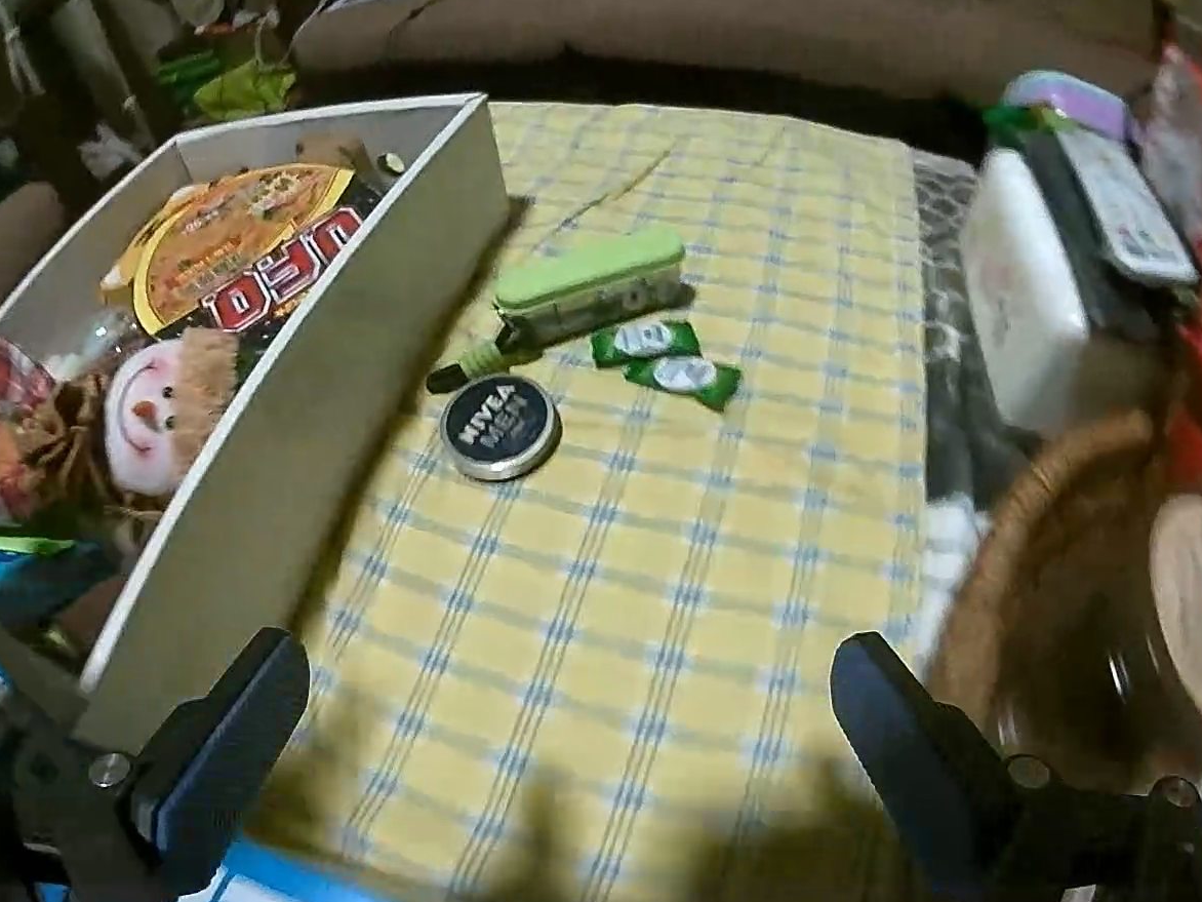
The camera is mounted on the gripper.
> For the quickest grab of the snowman doll, should the gripper parked at the left or right edge of the picture be used?
Left
> With the gripper at the image centre, which of its sides is less likely to bump the white box at 323,367, left or right?
Right
> To push the wicker basket at 1044,572 off the nearer of the photo's left and right edges, which side of it do I poke, right or left?
Left
> If each half of the frame held a separate inventory, which half's inventory, right or left, would contain the snowman doll?
Left
